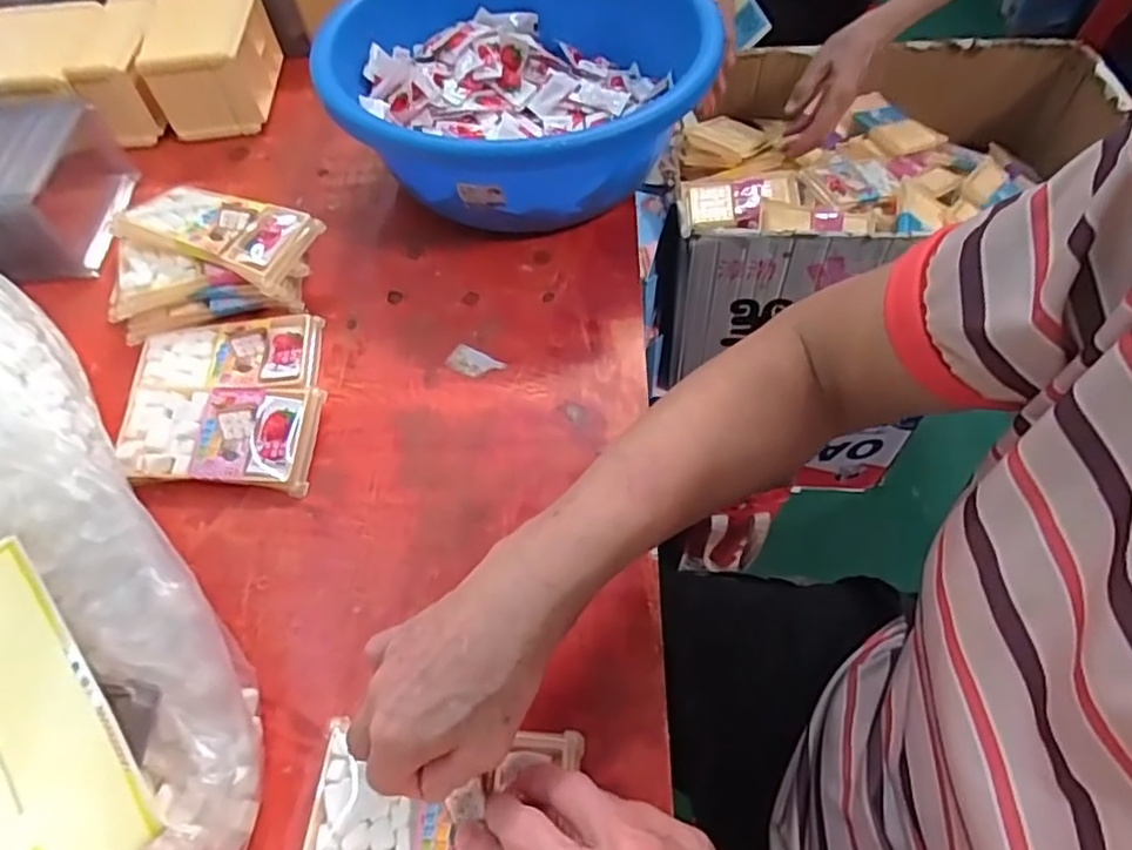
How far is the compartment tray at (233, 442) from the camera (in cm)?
47.3
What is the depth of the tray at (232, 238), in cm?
52.9
